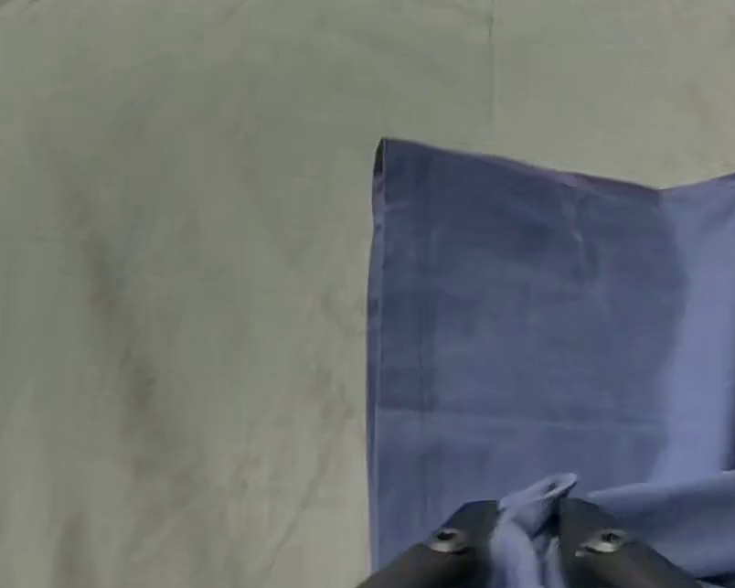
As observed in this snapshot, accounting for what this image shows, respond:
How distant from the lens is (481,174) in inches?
9.47

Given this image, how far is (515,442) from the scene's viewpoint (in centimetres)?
15.8

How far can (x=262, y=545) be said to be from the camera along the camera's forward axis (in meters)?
0.149

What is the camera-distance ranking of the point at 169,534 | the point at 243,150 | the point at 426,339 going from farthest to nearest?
the point at 243,150 → the point at 426,339 → the point at 169,534

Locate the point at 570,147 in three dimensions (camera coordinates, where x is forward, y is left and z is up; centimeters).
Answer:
(27.6, -11.4, 8.6)

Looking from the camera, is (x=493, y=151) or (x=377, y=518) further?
(x=493, y=151)

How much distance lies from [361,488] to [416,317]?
0.069 metres

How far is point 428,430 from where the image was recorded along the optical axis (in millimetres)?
170

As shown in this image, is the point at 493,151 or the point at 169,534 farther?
the point at 493,151

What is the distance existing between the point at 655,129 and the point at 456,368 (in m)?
0.237

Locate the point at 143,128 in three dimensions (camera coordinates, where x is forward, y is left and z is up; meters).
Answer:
(0.277, 0.132, 0.090)

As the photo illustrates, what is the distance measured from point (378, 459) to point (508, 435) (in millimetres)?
43

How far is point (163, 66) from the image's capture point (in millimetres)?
322

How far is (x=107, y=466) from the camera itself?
16.3cm

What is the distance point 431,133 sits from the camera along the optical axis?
277 millimetres

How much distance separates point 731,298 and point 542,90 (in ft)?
0.641

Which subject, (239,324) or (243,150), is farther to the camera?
(243,150)

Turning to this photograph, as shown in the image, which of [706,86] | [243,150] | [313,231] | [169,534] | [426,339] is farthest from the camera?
[706,86]

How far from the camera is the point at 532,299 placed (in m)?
0.203

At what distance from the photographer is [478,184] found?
237 mm

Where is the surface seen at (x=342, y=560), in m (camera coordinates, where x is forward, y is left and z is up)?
(0.145, 0.012, -0.079)

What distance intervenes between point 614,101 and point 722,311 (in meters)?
0.194

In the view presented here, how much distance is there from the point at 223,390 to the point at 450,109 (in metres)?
0.206
